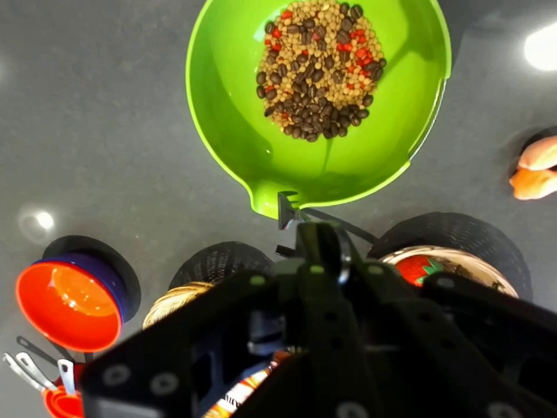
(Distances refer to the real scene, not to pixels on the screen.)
Calculate the distance from the spot at pixel (x=187, y=217) to the spot at pixel (x=330, y=331). approximately 408 mm
Give me the depth of the spot at pixel (x=361, y=232). approximately 451 mm
Farther one, the spot at pixel (x=271, y=74) or the spot at pixel (x=187, y=217)? the spot at pixel (x=187, y=217)
Report the depth value at the spot at pixel (x=478, y=219). approximately 424 mm
Which of these two is further from the camera: the spot at pixel (x=219, y=35), the spot at pixel (x=330, y=331)? the spot at pixel (x=219, y=35)
